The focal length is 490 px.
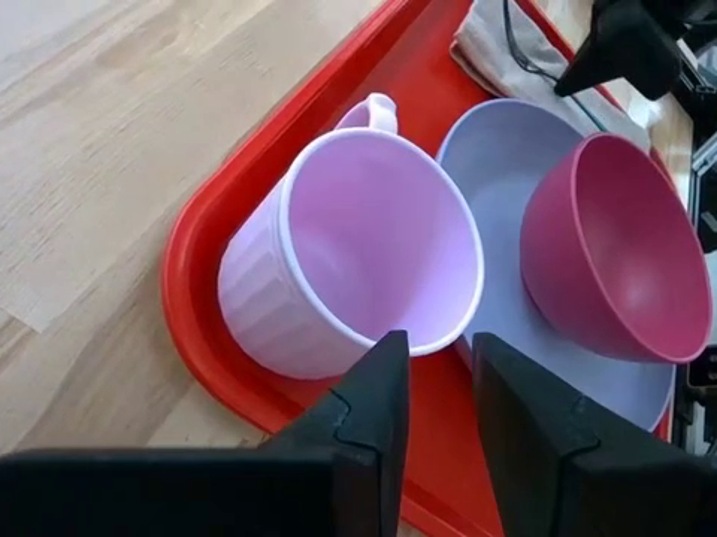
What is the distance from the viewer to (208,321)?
0.685 feet

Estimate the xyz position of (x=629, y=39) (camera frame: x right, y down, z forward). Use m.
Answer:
(0.175, -0.148, 0.296)

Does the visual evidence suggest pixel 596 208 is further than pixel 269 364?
Yes

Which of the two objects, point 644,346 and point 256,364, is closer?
point 256,364

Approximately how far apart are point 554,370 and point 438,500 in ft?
0.416

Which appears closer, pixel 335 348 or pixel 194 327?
pixel 335 348

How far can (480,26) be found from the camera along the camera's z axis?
38.9 centimetres

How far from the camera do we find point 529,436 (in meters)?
0.071

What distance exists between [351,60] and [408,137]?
62mm

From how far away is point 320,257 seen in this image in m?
0.249

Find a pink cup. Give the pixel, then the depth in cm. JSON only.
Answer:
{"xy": [357, 240], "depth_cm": 24.4}

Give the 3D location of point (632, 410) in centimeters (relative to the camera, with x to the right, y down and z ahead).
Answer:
(19.4, 10.1, 32.3)

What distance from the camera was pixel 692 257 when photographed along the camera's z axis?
323 millimetres

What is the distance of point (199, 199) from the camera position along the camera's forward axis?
219 millimetres

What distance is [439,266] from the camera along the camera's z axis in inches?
8.11

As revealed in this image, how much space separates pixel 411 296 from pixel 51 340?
0.145 meters

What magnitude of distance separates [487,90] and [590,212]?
0.444ft

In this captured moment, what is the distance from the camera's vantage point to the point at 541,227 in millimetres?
276
